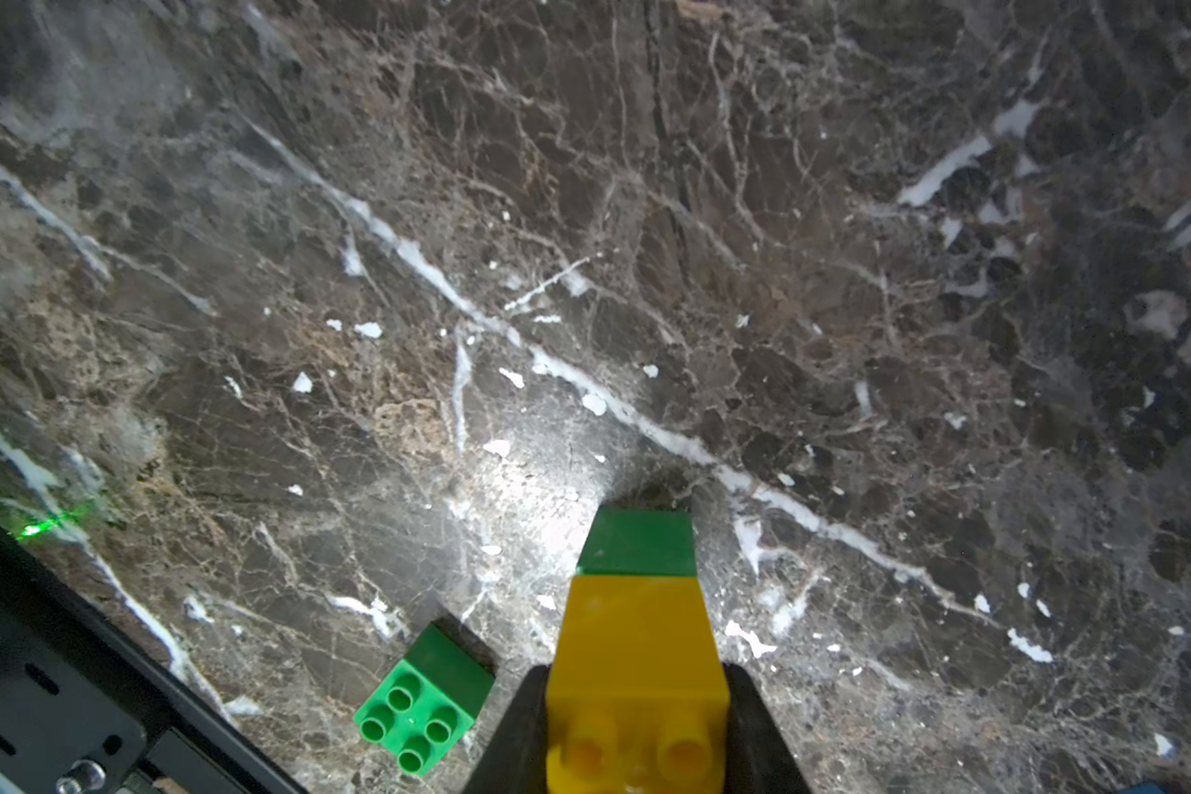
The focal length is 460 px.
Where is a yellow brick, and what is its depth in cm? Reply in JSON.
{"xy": [639, 687], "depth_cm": 8.0}
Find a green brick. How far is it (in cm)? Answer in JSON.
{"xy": [424, 704], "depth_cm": 15.6}
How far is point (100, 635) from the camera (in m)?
0.184
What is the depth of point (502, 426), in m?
0.154
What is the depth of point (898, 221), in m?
0.133
